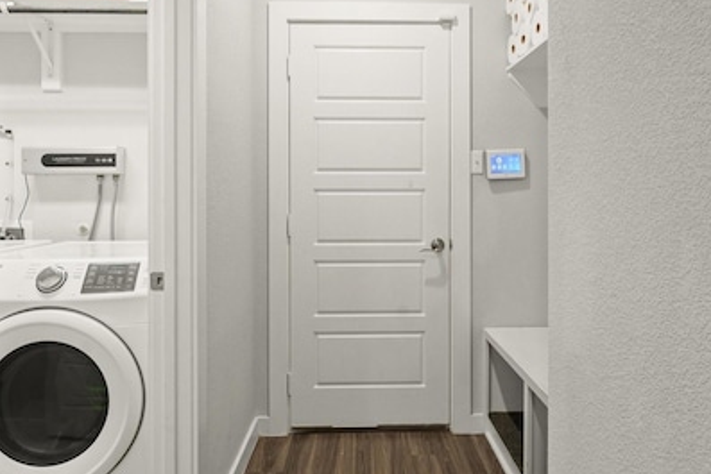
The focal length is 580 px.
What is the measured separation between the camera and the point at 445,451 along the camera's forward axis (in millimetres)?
2660

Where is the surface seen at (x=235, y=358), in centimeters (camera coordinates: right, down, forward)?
(-47, 48, 236)

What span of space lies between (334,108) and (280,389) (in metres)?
1.39

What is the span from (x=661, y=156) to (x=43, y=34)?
2485mm

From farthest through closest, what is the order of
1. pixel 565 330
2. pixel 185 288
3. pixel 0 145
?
pixel 0 145, pixel 185 288, pixel 565 330

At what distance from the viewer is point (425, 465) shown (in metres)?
2.52

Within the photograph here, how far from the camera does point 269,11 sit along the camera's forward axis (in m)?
2.74

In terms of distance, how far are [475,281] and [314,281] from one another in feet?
2.59

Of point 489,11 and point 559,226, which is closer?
point 559,226

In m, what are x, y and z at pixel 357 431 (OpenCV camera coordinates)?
(0.01, 0.94, 2.89)

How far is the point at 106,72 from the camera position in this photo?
2.50m

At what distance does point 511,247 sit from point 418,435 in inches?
39.8

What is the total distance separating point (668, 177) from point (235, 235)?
177 centimetres

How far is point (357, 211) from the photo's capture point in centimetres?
283

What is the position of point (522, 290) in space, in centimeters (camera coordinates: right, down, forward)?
(82, 26, 285)

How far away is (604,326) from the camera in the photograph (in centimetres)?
102

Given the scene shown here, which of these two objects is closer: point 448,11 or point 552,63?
point 552,63

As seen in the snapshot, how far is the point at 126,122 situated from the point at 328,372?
1.50 meters

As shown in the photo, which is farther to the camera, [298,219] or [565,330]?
[298,219]

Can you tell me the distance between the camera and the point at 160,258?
5.42 feet

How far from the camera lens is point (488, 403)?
112 inches

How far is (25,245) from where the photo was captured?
2194 mm

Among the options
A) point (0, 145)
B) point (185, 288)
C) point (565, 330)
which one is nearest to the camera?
point (565, 330)
